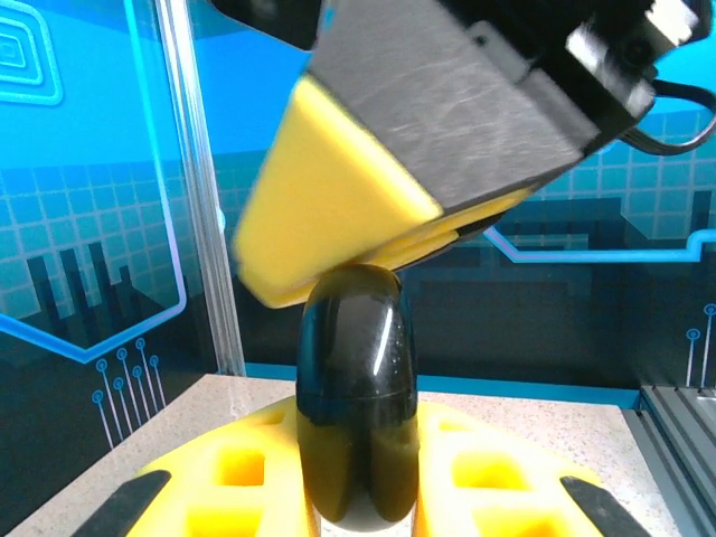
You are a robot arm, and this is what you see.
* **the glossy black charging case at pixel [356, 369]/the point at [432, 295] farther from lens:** point at [432, 295]
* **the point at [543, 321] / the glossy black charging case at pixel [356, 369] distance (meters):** 0.70
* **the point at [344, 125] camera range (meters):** 0.07
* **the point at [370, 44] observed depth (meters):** 0.08
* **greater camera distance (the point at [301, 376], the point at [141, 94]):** point at [141, 94]
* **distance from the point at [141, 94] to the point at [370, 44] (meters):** 0.73
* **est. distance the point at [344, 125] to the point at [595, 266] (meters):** 0.68
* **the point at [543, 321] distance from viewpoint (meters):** 0.69
